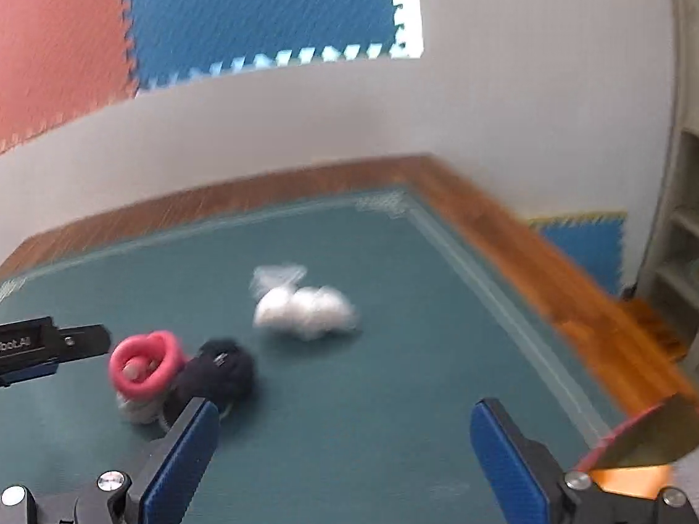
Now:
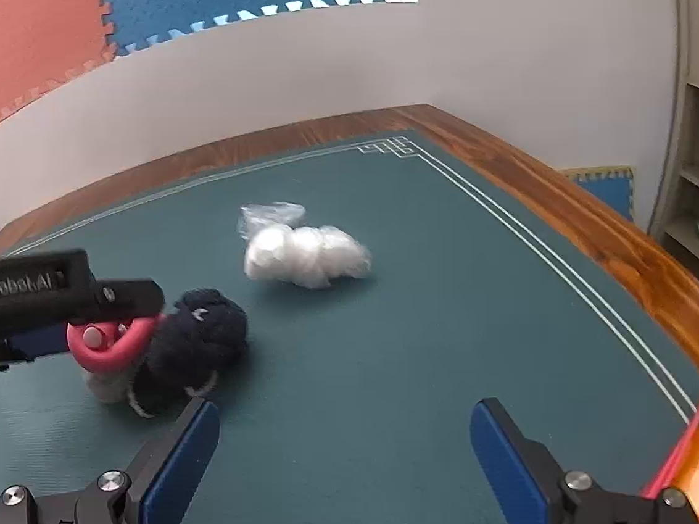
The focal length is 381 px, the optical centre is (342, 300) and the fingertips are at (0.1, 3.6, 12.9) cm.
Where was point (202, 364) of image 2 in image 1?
[221, 398]
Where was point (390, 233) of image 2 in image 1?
[378, 292]
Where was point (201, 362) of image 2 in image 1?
[221, 397]
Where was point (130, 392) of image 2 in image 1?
[160, 416]
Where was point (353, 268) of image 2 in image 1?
[344, 323]
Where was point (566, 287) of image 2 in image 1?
[525, 344]
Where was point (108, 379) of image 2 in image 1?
[141, 405]
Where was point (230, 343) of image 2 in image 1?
[244, 382]
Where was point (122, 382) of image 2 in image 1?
[153, 407]
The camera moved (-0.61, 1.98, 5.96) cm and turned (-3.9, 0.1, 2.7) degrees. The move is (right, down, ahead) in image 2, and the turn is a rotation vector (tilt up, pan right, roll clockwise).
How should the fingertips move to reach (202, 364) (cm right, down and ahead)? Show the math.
In image 1: (221, 398)
Lens distortion: small
Corrected for the turn = (221, 398) rotated by (3.9, -0.1, -2.7) degrees = (226, 376)
Parallax in x = 226 - 202 = 24 px
Pixels from centre = 226 - 342 = -116 px
Depth = (focal length * move right - pixels from centre * move ahead) / parallax = (381 * (-0.61) - (-116) * 5.96) / 24 = (-232.41 - (-691.36)) / 24 = 458.95 / 24 = 19.1 cm
Right of the camera ~ -7.5 cm
Down from the camera ~ 3.4 cm
From the fingertips = (right, down, depth) - fingertips = (-7.5, 3.4, 19.1) - (0.1, 3.6, 12.9) = (-7.6, -0.2, 6.2) cm
Would closing now pinch that exact spot? no
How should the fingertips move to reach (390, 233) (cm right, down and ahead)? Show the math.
In image 1: (378, 292)
Lens distortion: small
Corrected for the turn = (378, 292) rotated by (3.9, -0.1, -2.7) degrees = (376, 264)
Parallax in y = 264 - 233 = 31 px
Pixels from centre = 264 - 300 = -36 px
Depth = (focal length * move down - pixels from centre * move ahead) / parallax = (381 * 1.98 - (-36) * 5.96) / 31 = (754.38 - (-214.56)) / 31 = 968.94 / 31 = 31.3 cm
Right of the camera = (x - centre x) * depth / focal length = (390 - 342) * 31.3 / 381 = 3.9 cm
Down from the camera = (y - centre y) * depth / focal length = (233 - 300) * 31.3 / 381 = -5.5 cm
From the fingertips = (right, down, depth) - fingertips = (3.9, -5.5, 31.3) - (0.1, 3.6, 12.9) = (3.8, -9.1, 18.4) cm
Would closing now pinch that exact spot? no
